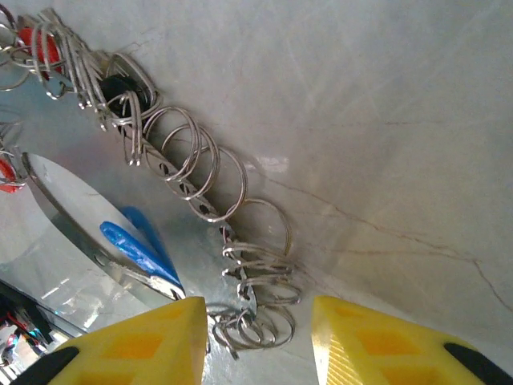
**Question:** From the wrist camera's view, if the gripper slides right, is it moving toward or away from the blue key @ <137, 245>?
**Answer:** away from

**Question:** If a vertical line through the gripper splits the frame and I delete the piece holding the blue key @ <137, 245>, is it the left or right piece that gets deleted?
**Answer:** left

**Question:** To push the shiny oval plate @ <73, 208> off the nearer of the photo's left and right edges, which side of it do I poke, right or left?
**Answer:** right

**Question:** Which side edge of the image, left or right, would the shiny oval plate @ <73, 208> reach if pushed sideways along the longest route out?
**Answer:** right

